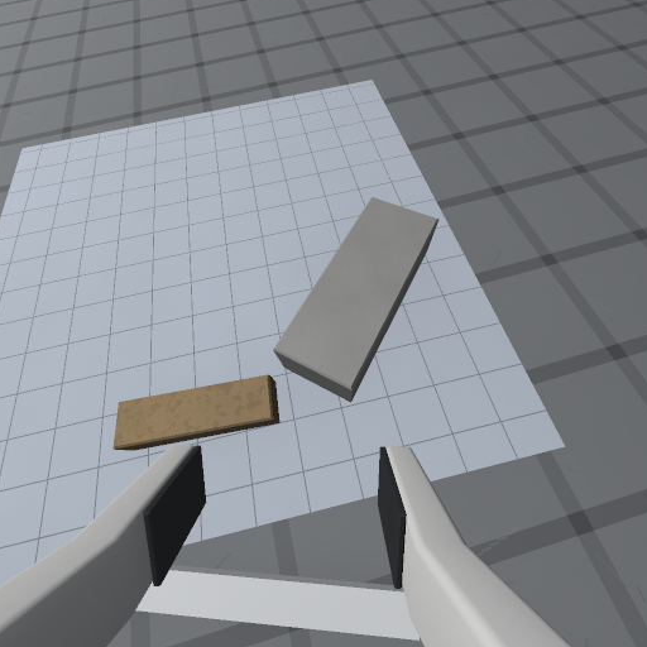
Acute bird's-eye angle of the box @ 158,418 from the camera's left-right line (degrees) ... 9°
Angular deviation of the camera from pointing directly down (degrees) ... 26°
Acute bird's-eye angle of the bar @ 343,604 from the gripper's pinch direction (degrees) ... 3°
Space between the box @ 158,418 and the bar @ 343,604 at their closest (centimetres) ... 3.5 cm
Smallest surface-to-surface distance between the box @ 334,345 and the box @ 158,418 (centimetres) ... 0.7 cm
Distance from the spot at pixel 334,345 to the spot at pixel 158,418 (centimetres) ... 7.1 cm
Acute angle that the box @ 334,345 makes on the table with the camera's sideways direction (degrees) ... 61°
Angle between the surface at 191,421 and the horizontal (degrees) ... 0°
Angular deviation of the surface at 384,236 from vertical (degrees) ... 90°
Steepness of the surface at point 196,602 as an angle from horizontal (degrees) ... 0°
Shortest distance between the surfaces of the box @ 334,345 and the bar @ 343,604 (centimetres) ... 5.8 cm
